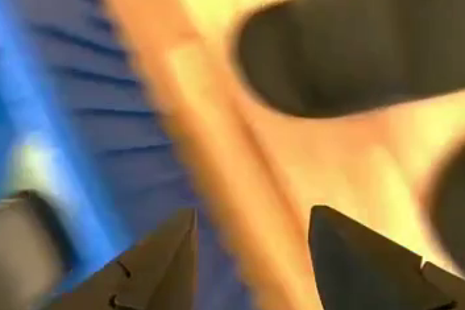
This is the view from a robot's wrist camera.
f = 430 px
The gap from the gripper tips to the black slide at pixel [382, 38] is around 25.6 cm.
